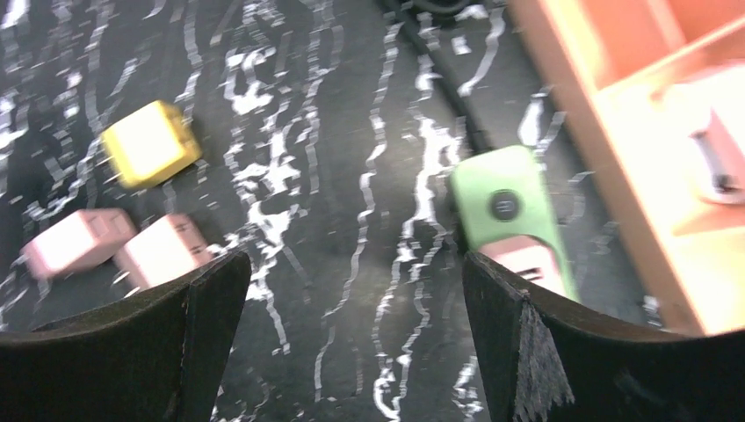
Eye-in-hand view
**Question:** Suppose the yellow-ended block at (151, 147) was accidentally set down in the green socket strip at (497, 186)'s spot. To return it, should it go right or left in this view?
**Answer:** left

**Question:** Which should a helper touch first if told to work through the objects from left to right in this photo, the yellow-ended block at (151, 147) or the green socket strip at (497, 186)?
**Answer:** the yellow-ended block

